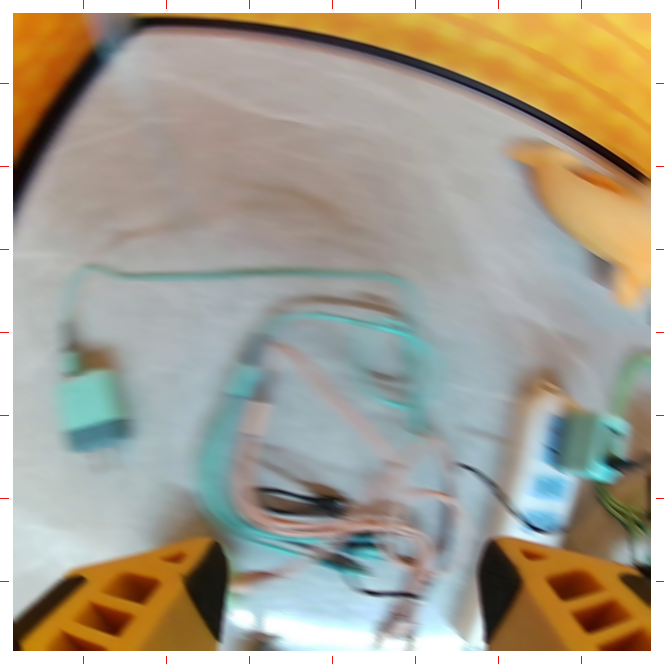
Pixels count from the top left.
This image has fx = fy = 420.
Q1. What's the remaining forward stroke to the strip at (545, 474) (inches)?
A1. 4.5

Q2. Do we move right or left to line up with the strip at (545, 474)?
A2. right

